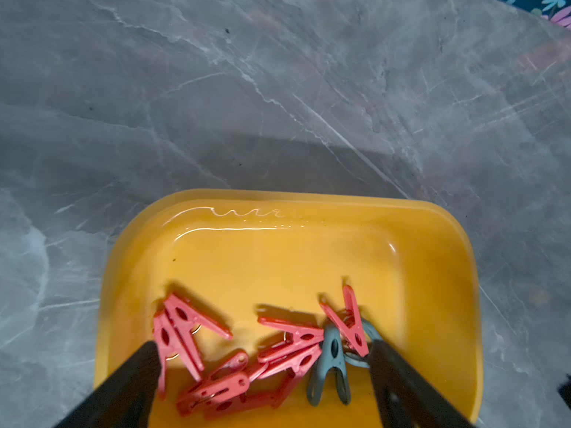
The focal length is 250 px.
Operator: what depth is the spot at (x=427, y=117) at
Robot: 28.2 cm.
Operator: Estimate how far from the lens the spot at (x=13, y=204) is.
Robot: 15.7 cm.
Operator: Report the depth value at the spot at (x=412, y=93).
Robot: 27.8 cm.
